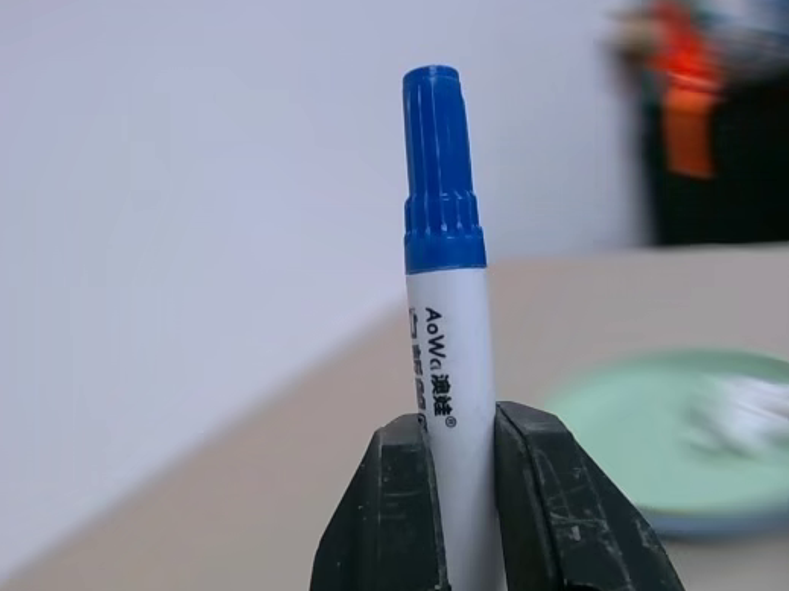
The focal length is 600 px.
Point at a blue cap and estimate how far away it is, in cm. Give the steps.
Pixel: (444, 234)
Edge pixels: (425, 67), (446, 268)
Apparent size = √((446 - 425)² + (268 - 67)²) = 202 px
Actual size ≈ 3.1 cm
Depth = focal length · actual size / apparent size = 600 · 3.1 / 202 = 9.2 cm
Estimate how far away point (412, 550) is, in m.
0.063
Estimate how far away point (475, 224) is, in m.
0.094
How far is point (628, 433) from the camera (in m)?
0.407
